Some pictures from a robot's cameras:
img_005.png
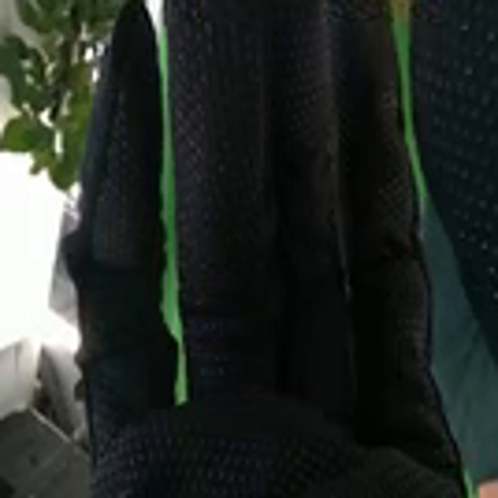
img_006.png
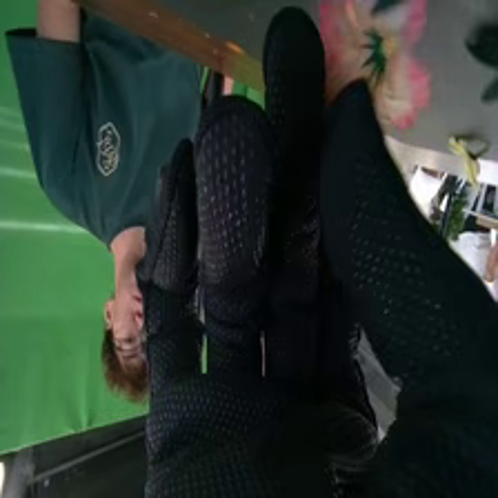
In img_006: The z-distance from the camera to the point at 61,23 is 0.54 meters.
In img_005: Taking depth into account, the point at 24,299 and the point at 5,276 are 0.21 meters apart.
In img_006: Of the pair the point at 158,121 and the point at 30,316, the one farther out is the point at 30,316.
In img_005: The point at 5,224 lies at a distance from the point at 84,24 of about 0.78 meters.
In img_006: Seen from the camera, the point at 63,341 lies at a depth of 1.17 meters.
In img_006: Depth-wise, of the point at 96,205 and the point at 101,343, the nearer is the point at 96,205.
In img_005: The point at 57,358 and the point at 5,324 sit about 0.45 meters from each other.
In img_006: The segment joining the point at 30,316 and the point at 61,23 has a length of 0.89 meters.
